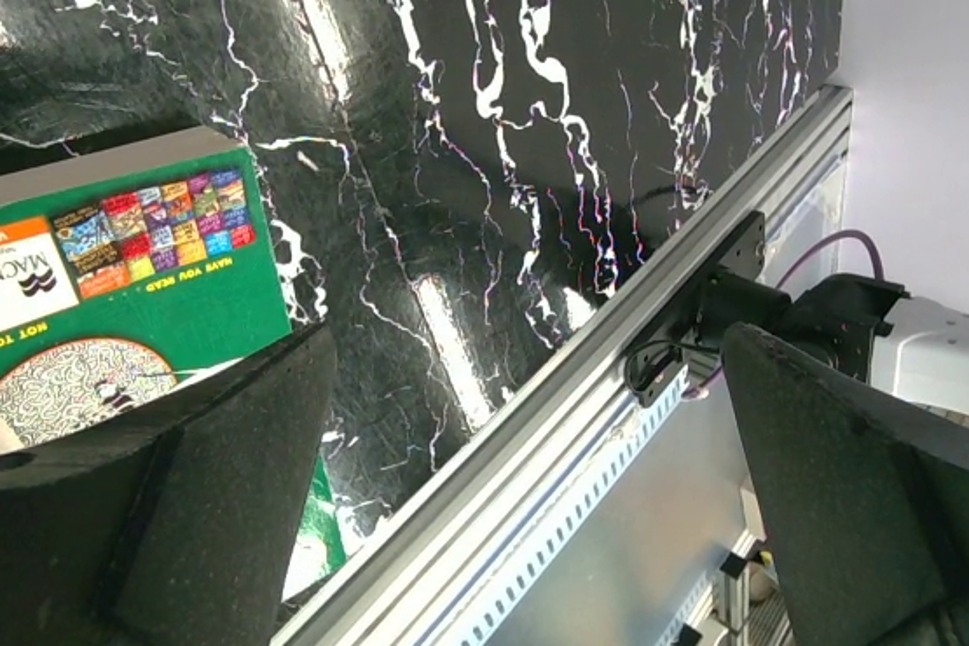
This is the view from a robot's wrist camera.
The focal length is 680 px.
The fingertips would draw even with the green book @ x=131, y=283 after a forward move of 0.042 m.
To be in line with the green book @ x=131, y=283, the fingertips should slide 0.123 m to the left.
